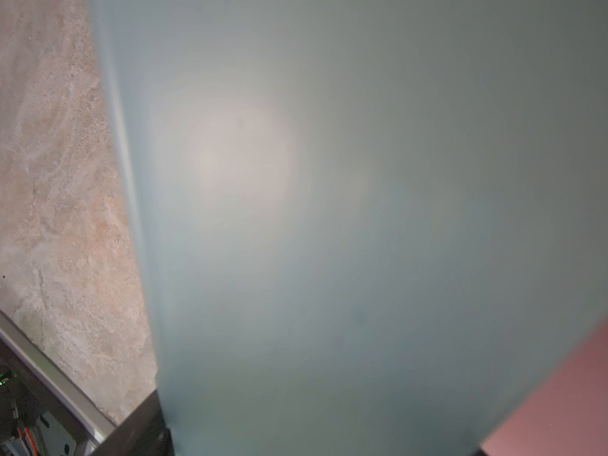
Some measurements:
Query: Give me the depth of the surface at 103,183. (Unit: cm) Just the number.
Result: 19.3
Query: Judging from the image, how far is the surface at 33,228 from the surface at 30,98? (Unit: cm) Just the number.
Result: 10.9
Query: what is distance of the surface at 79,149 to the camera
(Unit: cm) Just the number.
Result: 19.9
